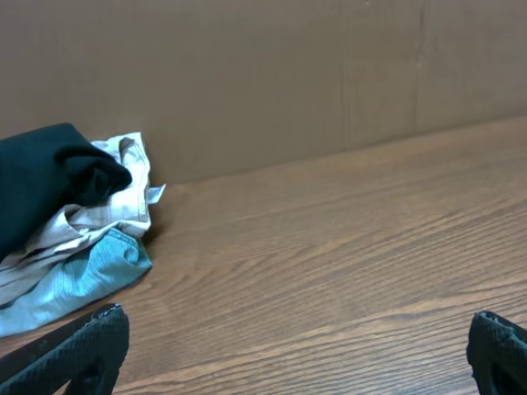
Prompt: What's the approach-axis offset to the black cloth at (40, 170) from the fingertips?
Response: 9.0 in

Prompt: What's the approach-axis offset to the blue cloth at (105, 267) from the fingertips?
Response: 8.6 in

Prompt: How far do I need to slide sideways to line up with the black cloth at (40, 170)?
Response: left 9.4 in

Prompt: Left or right: where is the blue cloth at (105, 267) relative to the jaws?
Response: left

